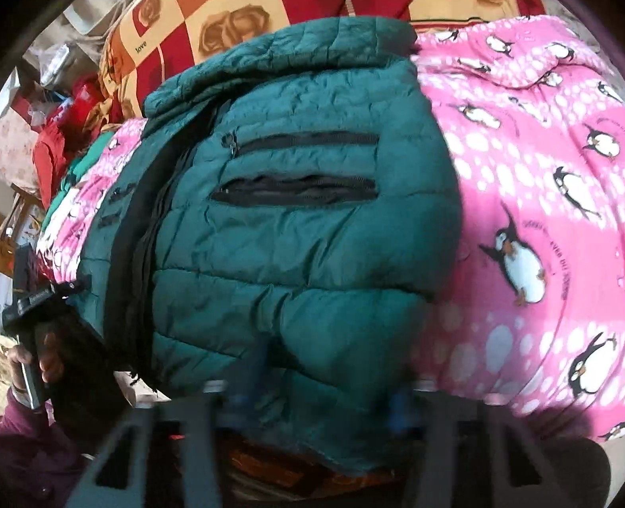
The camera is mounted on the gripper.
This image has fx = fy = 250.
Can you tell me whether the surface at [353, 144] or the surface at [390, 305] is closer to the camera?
The surface at [390, 305].

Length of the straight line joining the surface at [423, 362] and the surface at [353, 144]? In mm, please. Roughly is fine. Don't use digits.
One hundred thirty-one millimetres.

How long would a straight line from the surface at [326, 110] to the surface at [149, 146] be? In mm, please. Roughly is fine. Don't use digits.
Two hundred ninety-four millimetres.

